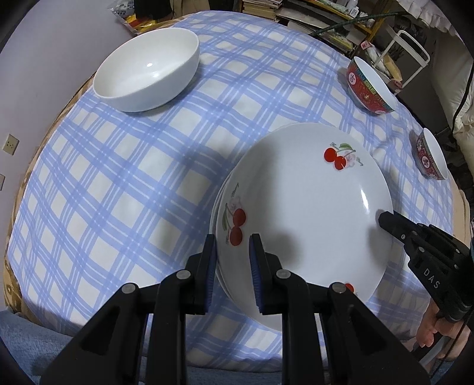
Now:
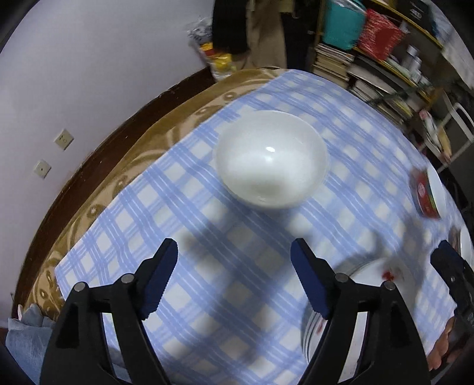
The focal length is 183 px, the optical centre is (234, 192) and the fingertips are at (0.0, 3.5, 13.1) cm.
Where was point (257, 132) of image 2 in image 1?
[139, 55]
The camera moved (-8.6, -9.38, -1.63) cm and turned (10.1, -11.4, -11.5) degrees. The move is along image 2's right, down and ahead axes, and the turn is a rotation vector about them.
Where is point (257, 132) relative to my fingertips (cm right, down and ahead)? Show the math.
Match in image 1: (139, 55)
Lens distortion: too large to triangulate
Estimated depth: about 23.9 cm
Right of the camera: about 3.1 cm
Down from the camera: about -8.2 cm
From the fingertips = (right, down, depth) - fingertips = (3.1, -8.2, 23.9) - (0.0, 3.5, 13.1) = (3.1, -11.7, 10.8) cm
Is that point where the fingertips would close? no
